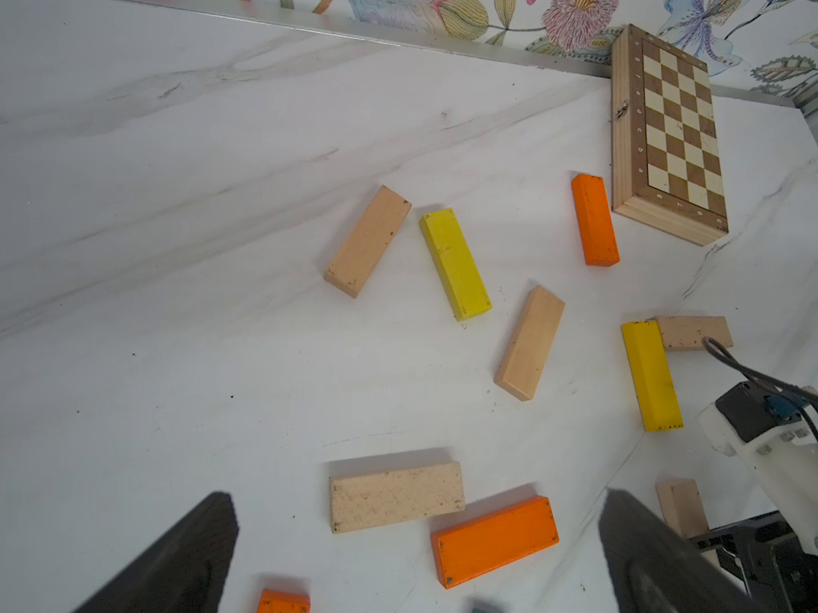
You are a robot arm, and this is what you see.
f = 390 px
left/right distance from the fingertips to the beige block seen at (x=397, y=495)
left 1.5 cm
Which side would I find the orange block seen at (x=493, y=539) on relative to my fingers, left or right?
right
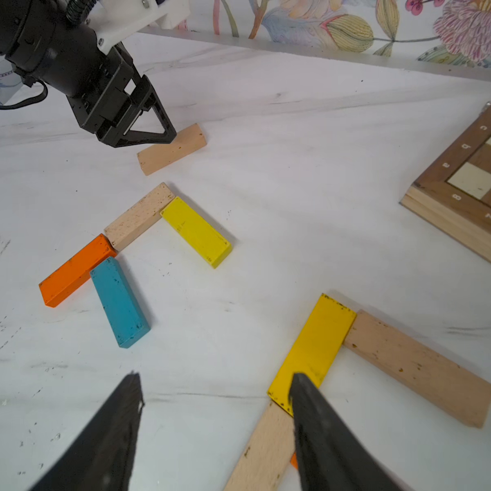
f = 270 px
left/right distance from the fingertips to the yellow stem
right 8.3 cm
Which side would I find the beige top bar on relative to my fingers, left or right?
right
